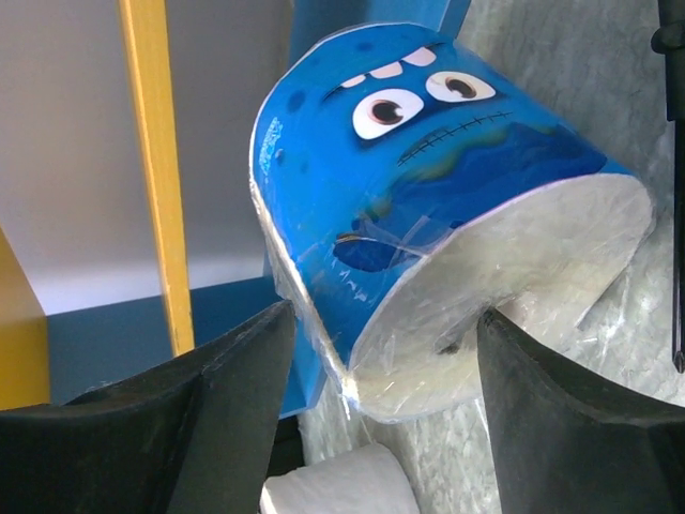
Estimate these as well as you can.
<question>In a mirror-image copy of this photo, is the blue-wrapped paper towel roll seen at (421, 161) to the right or left of the screwdriver seen at (681, 182)? Format: JSON</question>
<answer>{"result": "right"}</answer>
<question>If the image were rotated 90 degrees clockwise, would the screwdriver seen at (681, 182) be below or above the blue-wrapped paper towel roll seen at (421, 161)? Format: JSON</question>
<answer>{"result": "below"}</answer>
